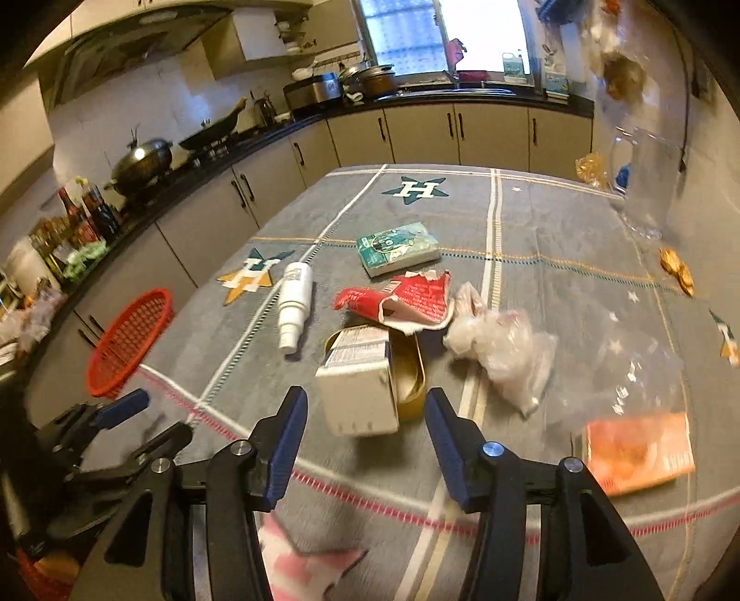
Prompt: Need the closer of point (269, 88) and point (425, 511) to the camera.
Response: Comparing point (269, 88) with point (425, 511), the nearer to the camera is point (425, 511).

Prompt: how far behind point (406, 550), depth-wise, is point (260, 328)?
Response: From the camera, point (260, 328) is more distant than point (406, 550) by 0.141 m.

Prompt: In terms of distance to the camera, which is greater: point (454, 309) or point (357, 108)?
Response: In this photo, of point (454, 309) and point (357, 108), the more distant one is point (357, 108).

